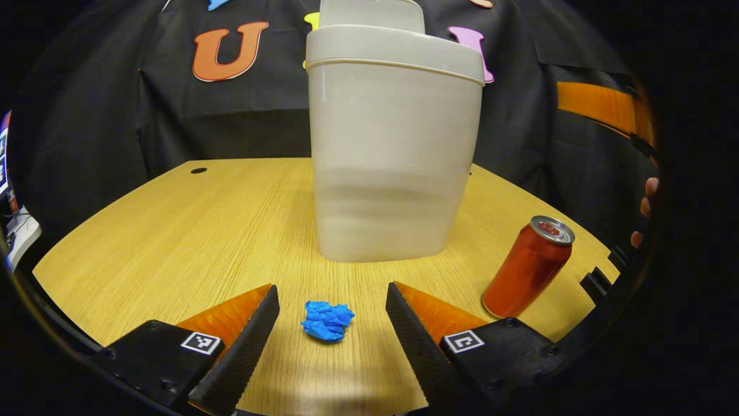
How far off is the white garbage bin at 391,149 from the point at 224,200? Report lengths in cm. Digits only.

34.2

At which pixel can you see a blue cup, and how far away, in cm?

Not in view

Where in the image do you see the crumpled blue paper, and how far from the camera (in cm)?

328,320, 15.8 centimetres

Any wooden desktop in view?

Yes

